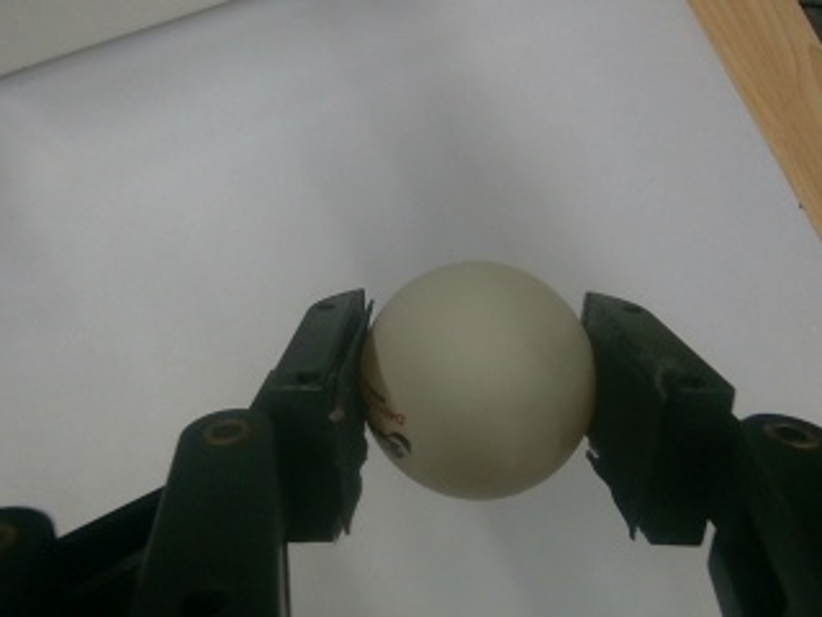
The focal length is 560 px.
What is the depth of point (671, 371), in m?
0.07
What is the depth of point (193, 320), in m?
0.25
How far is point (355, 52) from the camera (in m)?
0.28
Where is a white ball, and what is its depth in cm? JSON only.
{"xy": [476, 353], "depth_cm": 8.5}
